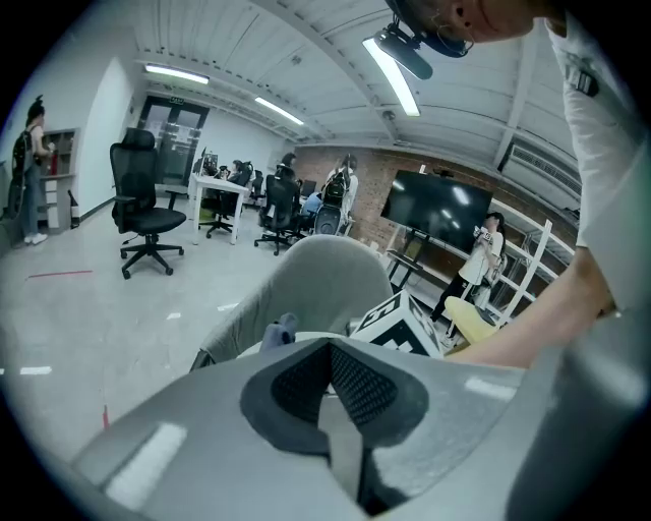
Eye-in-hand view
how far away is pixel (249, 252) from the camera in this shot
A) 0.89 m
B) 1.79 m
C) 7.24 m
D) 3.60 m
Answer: B)
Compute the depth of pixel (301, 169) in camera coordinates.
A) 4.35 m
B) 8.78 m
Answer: A)
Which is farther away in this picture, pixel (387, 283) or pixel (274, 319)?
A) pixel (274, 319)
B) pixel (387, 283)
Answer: B)
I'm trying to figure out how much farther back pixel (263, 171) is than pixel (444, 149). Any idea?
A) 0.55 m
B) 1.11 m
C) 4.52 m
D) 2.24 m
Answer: D)
